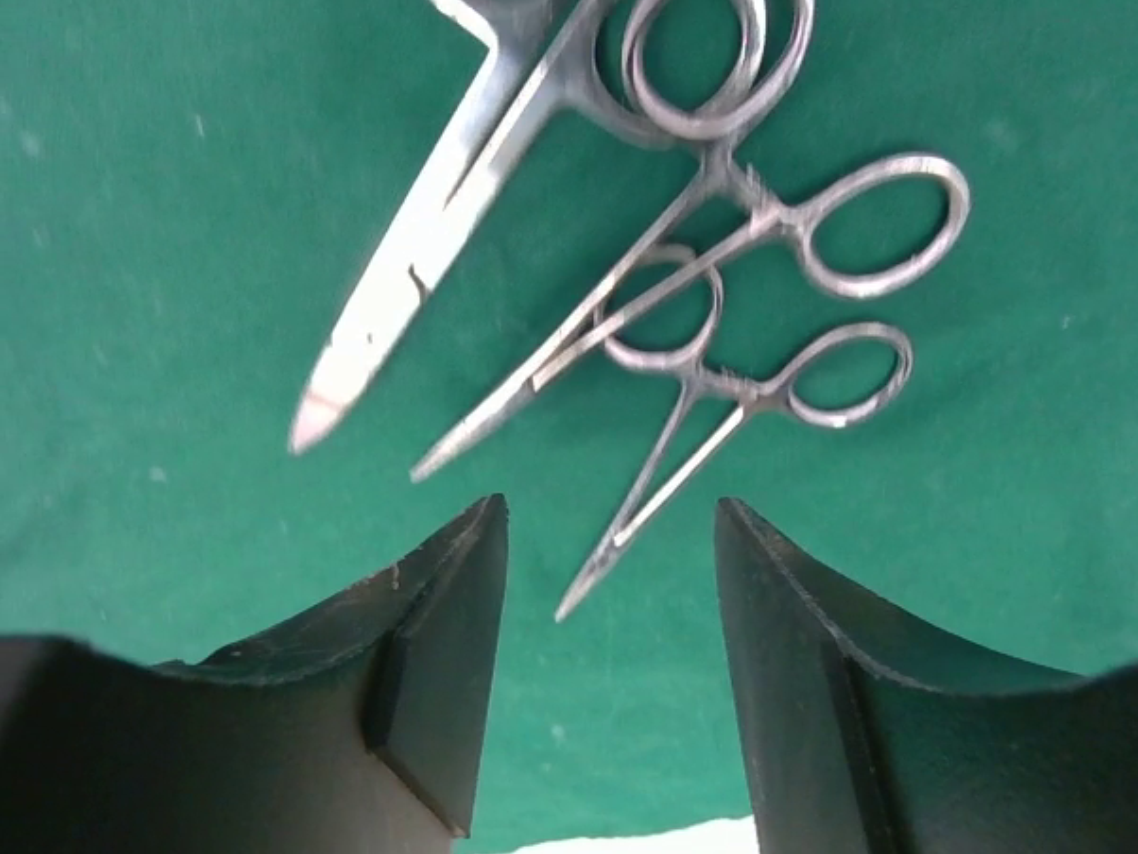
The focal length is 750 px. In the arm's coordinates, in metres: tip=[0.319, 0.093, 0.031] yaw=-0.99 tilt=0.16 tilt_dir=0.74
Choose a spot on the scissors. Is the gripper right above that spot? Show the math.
Scissors: pixel (518, 89)
Going straight down, the gripper lands at: (612, 439)
Offset right in the picture ≈ -0.014 m
Offset up in the picture ≈ 0.076 m
Picture right, in the arm's axes = (cos(yaw), sin(yaw)) = (cos(-0.99), sin(-0.99)) = (0.549, -0.836)
Picture up, in the arm's axes = (-sin(yaw), cos(yaw)) = (0.836, 0.549)
Move = offset right * picture right + offset up * picture up = -0.014 * (0.549, -0.836) + 0.076 * (0.836, 0.549) = (0.056, 0.053) m
Goal = tip + move = (0.319, 0.093) + (0.056, 0.053) = (0.375, 0.146) m
Length of the move = sqrt(0.056^2 + 0.053^2) = 0.077 m
Lined up (within 0.02 m)? 0.077 >= 0.02, so no
